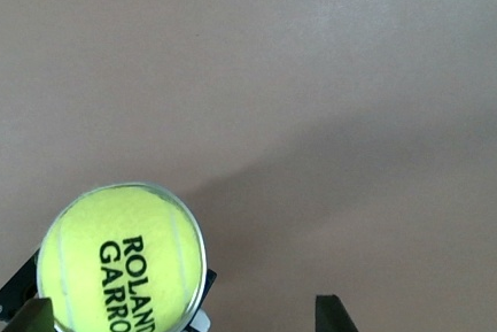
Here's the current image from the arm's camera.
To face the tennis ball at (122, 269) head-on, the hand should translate 3 centimeters to the left and 0 centimeters up.
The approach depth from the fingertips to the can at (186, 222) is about 4 centimeters.
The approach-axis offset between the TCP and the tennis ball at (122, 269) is 3 centimeters.
